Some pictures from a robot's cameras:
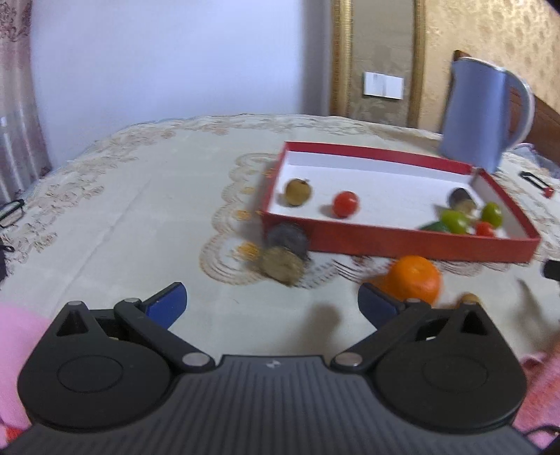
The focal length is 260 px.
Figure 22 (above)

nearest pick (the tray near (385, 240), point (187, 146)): The tray near (385, 240)
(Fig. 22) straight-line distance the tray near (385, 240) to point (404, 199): 4.7in
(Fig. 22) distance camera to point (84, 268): 7.4in
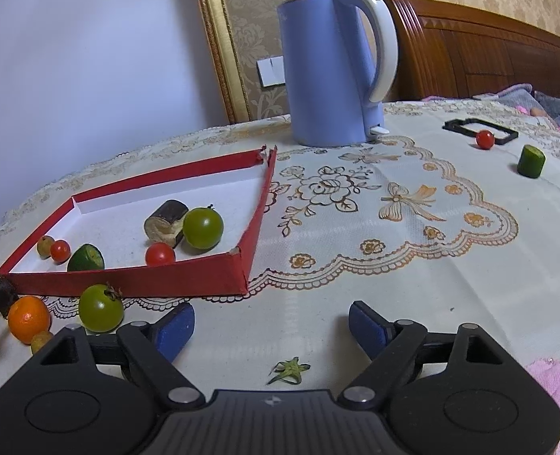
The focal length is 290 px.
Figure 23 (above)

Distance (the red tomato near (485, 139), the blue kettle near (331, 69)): 8.8in
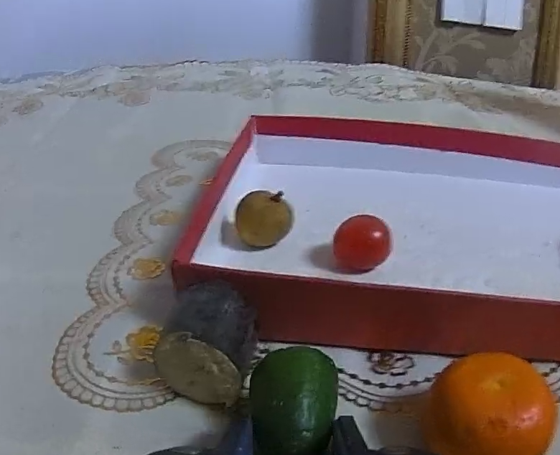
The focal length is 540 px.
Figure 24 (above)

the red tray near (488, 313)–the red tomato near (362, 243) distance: 2.8in
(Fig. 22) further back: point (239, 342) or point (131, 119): Point (131, 119)
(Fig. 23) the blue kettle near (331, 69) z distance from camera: 13.8in
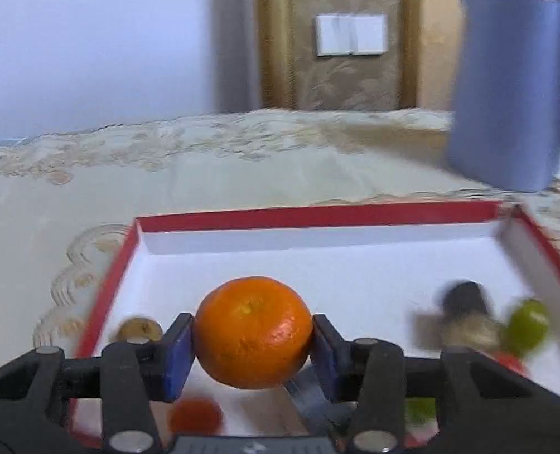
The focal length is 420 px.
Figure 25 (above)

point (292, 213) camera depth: 12.2in
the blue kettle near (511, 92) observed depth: 14.5in
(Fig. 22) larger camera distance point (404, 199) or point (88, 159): Point (88, 159)
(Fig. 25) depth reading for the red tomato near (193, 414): 6.9in
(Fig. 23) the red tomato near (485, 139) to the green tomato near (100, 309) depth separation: 5.8in
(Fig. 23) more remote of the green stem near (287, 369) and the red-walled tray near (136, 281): The red-walled tray
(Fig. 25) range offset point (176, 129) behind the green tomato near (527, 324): 13.9in
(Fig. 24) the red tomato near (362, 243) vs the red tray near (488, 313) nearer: The red tray
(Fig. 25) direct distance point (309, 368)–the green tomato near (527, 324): 5.4in
